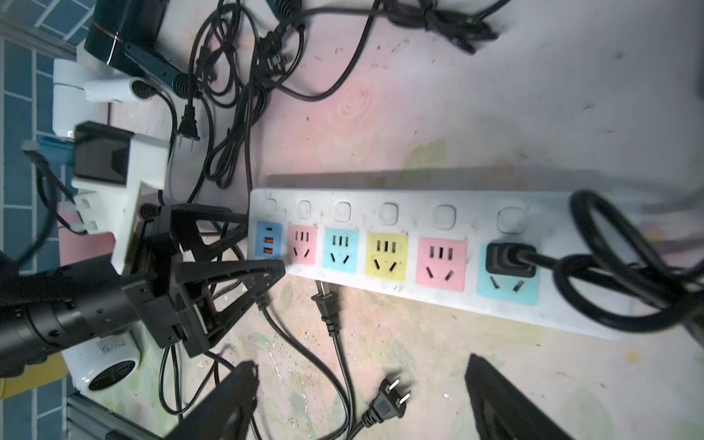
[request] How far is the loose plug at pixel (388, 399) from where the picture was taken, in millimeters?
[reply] 210 mm
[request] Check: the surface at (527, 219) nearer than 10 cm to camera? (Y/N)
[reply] N
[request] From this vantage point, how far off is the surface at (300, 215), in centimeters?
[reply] 22.9 cm
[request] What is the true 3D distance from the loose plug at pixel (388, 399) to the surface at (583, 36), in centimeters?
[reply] 28.9 cm
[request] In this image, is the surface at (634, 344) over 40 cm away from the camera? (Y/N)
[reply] N
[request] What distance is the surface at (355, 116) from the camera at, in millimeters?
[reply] 242 mm
